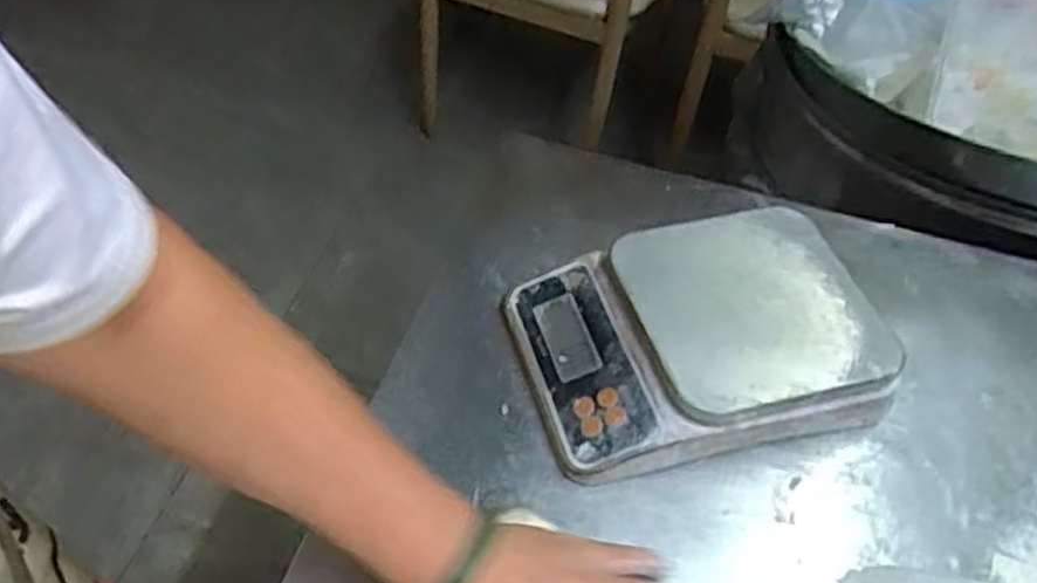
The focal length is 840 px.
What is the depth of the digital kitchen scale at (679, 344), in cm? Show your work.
Edge pixels: (529, 388), (879, 314)
Physical size ≈ 23.2 cm
Size in pixels = √((879 - 529)² + (388 - 314)²) = 358 px
Depth = focal length · physical size / size in pixels = 840 · 23.2 / 358 = 54.4 cm
